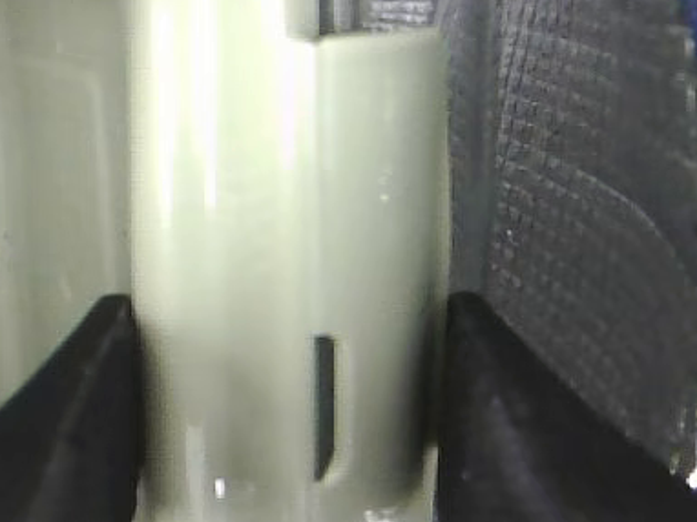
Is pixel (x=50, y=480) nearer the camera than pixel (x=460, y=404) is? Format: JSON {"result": true}
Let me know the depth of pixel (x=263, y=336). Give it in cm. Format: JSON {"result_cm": 9.9}
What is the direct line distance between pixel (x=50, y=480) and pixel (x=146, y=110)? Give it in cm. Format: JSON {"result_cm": 4.0}
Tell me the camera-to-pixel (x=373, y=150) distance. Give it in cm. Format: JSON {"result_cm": 9.5}
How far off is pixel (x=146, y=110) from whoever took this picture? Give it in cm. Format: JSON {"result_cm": 9.6}
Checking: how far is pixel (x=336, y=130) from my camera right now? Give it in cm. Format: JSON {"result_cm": 9.3}
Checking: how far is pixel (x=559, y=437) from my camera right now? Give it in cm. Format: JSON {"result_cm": 8.6}
